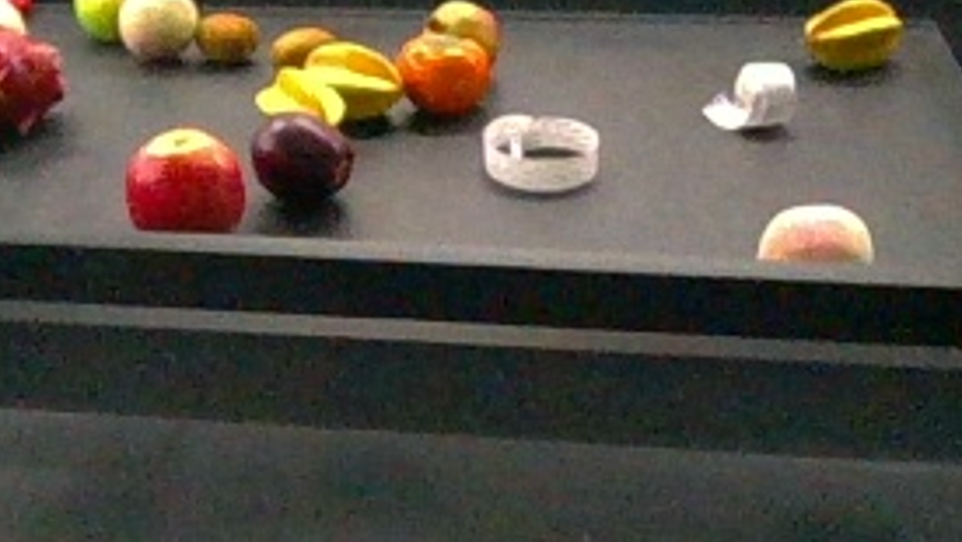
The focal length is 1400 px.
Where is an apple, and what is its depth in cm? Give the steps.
Location: (183, 176)
Opposite edges: (127, 180), (243, 180)
Span in pixels = 243 - 127 = 116 px
True span ≈ 8.8 cm
Depth = focal length · true span / span in pixels = 1400 · 8.8 / 116 = 106.2 cm
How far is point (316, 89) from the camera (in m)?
1.26
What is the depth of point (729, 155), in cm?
121.9
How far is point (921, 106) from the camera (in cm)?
130.0
